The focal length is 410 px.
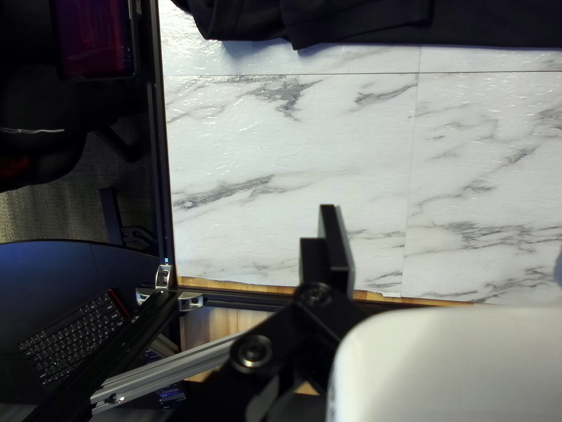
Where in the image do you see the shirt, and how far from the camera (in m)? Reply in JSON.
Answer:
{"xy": [502, 23], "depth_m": 0.431}

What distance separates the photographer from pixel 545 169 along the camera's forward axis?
46.7cm

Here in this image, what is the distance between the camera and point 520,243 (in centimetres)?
49.1

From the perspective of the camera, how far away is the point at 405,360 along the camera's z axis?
7.1cm

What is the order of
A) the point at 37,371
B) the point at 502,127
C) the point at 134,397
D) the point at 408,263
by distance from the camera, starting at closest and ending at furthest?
the point at 134,397, the point at 502,127, the point at 408,263, the point at 37,371

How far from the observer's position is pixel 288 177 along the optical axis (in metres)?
0.519

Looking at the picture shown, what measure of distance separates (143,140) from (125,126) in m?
0.082

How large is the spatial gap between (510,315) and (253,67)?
18.19 inches

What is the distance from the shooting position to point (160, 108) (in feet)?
1.719

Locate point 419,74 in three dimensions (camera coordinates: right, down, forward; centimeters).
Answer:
(15.6, -15.4, 46.4)

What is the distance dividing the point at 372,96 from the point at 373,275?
22.2 cm

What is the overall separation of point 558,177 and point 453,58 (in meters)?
0.180

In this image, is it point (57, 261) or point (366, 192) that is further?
point (57, 261)

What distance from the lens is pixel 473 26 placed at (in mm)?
437

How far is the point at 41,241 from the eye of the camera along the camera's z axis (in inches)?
32.70

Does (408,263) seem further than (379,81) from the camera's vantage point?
Yes

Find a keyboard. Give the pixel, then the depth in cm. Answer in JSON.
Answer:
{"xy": [73, 336], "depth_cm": 86.1}

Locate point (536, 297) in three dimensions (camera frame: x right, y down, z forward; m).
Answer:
(0.312, 0.106, 0.503)

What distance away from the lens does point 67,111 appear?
920 millimetres
